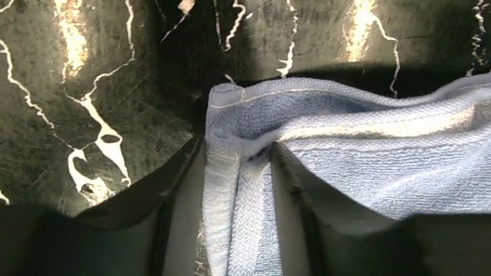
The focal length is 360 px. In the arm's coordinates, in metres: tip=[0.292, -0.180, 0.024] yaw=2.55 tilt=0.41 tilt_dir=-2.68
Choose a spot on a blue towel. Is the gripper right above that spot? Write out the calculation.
Blue towel: pixel (455, 149)
Spot straight below the gripper: (236, 149)
Offset right in the image ≈ 0.095 m
Offset up in the image ≈ -0.004 m
Image right, in the arm's axes = (cos(yaw), sin(yaw)) = (cos(2.55), sin(2.55)) = (-0.830, 0.558)
Image up, in the arm's axes = (-sin(yaw), cos(yaw)) = (-0.558, -0.830)
Move = offset right * image right + offset up * image up = 0.095 * (-0.830, 0.558) + (-0.004) * (-0.558, -0.830) = (-0.077, 0.056) m
New position = tip + move = (0.292, -0.180) + (-0.077, 0.056) = (0.215, -0.124) m
Distance to move = sqrt((-0.077)^2 + 0.056^2) = 0.095 m
Lined up (within 0.02 m)? 0.095 >= 0.02, so no
